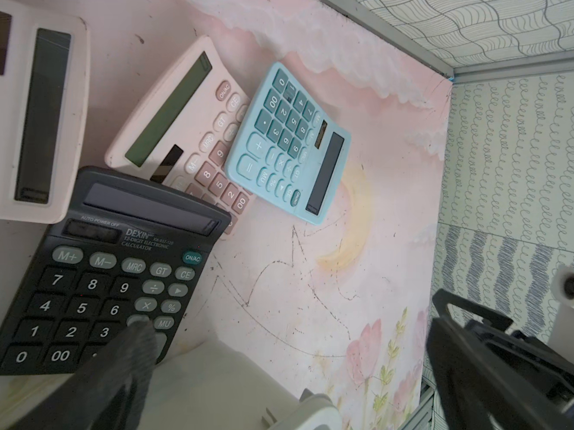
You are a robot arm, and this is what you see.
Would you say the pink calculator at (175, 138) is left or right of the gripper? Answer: Left.
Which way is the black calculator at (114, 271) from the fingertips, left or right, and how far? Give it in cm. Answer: Left 13.2 cm.
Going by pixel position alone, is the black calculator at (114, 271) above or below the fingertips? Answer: Above.
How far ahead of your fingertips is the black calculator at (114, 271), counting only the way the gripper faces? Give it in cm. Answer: 10.0 cm.
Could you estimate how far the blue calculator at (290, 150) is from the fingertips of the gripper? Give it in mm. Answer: 223 mm.
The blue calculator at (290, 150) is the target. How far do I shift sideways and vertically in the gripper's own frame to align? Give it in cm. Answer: Left 0.2 cm and down 3.2 cm.
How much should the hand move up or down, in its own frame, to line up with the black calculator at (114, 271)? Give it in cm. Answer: Down 7.1 cm.
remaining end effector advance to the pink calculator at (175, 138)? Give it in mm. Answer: 155 mm.
